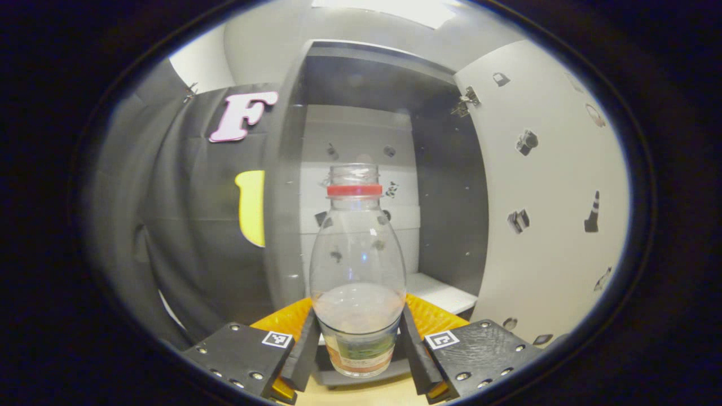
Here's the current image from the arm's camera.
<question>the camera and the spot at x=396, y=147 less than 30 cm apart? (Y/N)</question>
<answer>N.</answer>
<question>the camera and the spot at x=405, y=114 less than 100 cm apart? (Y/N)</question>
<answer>Y.</answer>
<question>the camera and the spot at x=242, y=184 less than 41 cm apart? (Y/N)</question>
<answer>N.</answer>
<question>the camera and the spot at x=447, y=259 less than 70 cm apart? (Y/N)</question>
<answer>Y.</answer>
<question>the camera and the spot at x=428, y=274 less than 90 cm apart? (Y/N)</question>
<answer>Y.</answer>
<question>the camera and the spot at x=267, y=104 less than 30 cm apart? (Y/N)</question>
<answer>N.</answer>
